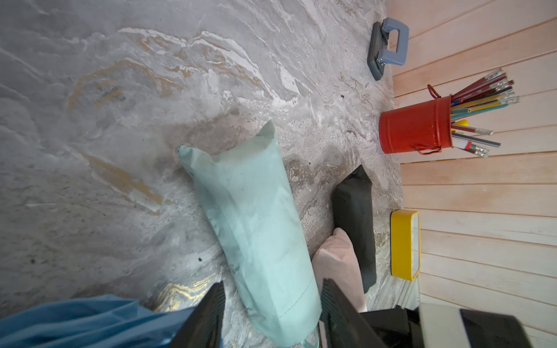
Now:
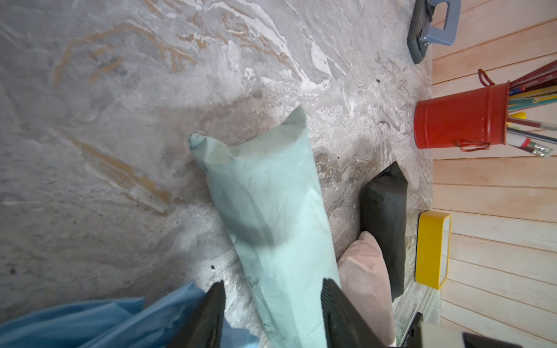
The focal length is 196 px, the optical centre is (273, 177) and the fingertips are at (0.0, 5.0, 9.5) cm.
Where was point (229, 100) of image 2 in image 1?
[211, 117]
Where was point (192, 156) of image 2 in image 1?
[180, 164]
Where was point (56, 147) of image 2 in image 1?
[69, 159]
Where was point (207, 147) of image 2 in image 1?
[193, 156]
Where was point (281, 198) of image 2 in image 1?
[255, 195]
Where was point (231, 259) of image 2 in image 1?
[216, 252]
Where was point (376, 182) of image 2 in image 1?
[344, 183]
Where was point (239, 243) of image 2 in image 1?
[221, 235]
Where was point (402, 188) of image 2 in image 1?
[366, 188]
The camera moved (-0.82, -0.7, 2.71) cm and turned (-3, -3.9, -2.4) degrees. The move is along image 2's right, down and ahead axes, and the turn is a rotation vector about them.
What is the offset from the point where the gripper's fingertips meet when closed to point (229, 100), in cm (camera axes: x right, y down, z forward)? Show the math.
In image 1: (211, 117)
Lens distortion: small
Without the rotation = (211, 117) rotated by (3, 3.9, 2.4) degrees = (227, 105)
Disparity in y = 105 - 100 = 5 px, too small to triangulate
Depth by eye: about 13.3 cm
Right of the camera: about -3.0 cm
Down from the camera: about -4.9 cm
Offset = (right, down, depth) - fingertips = (-3.0, -4.9, 13.3) - (0.0, 5.0, 9.5) = (-3.0, -9.9, 3.8) cm
Between the fingers? no
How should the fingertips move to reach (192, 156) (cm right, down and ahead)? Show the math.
In image 1: (180, 164)
Lens distortion: small
Without the rotation = (180, 164) rotated by (3, 3.9, 2.4) degrees = (196, 151)
Disparity in y = 151 - 156 = -5 px, too small to triangulate
Depth by eye: about 11.9 cm
Right of the camera = (x - centre x) * depth / focal length = (192 - 273) * 11.9 / 196 = -4.9 cm
Down from the camera = (y - centre y) * depth / focal length = (156 - 177) * 11.9 / 196 = -1.3 cm
Offset = (right, down, depth) - fingertips = (-4.9, -1.3, 11.9) - (0.0, 5.0, 9.5) = (-4.9, -6.3, 2.4) cm
Between the fingers? no
